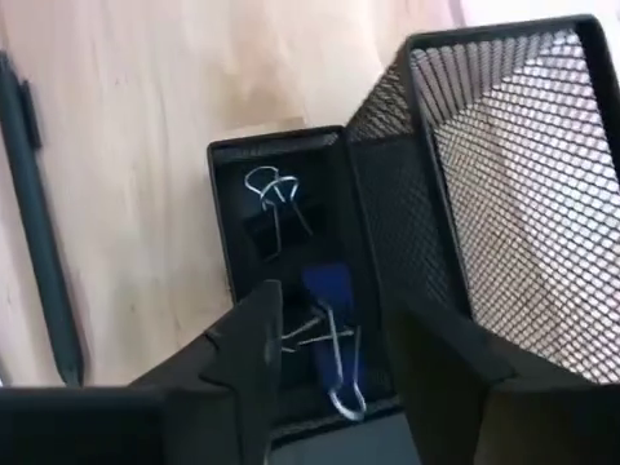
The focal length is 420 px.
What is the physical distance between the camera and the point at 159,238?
0.595ft

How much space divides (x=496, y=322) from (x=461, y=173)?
0.074m

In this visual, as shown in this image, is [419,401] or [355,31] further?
[355,31]

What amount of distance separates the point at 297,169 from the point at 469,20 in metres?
0.124

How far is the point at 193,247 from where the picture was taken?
0.184m

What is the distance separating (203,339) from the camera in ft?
0.239

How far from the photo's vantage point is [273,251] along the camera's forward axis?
0.185 m

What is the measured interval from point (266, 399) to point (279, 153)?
0.125m

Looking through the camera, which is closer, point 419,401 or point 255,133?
point 419,401

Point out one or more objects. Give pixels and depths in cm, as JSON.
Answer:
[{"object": "black binder clip", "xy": [275, 209], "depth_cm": 18.6}, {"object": "blue binder clip", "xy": [328, 339], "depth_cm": 18.2}]

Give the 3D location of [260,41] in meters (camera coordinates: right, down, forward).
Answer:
(-0.024, -0.090, 0.197)

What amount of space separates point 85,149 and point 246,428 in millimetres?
159

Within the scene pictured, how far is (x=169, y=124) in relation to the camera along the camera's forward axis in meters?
0.187

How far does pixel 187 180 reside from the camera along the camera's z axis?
0.186 metres

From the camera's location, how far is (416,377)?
0.085 meters

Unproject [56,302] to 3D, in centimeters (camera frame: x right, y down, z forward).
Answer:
(-10.2, 2.8, 16.6)

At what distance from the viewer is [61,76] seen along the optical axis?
7.09 inches

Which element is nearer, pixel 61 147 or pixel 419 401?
pixel 419 401
